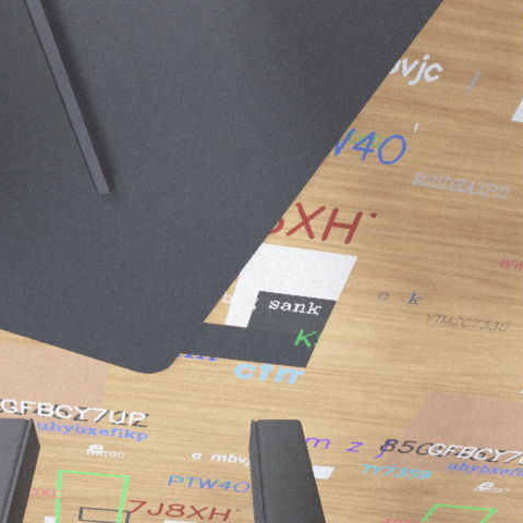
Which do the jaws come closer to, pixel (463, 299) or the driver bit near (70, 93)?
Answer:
driver bit near (70, 93)
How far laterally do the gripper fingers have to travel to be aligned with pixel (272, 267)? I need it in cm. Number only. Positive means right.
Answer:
+3.8
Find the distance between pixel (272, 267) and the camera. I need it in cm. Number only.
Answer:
21.5
